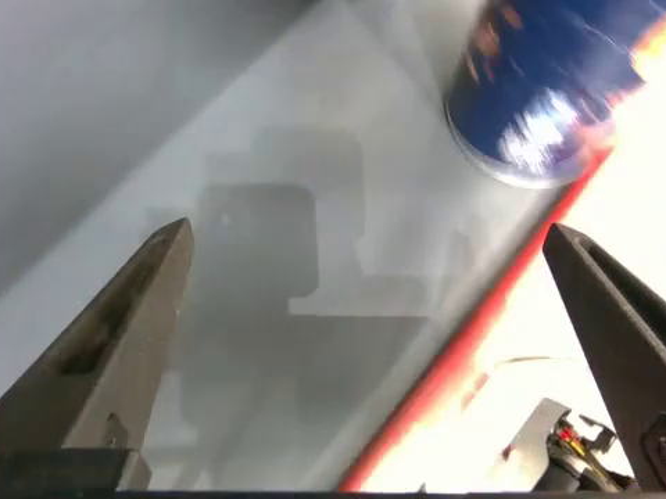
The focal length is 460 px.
deeper of pixel (322, 291) and pixel (656, 422): Pixel (322, 291).
distance pixel (258, 39) to pixel (522, 45): 129 mm.
real distance pixel (656, 422) to pixel (322, 291): 113 mm.
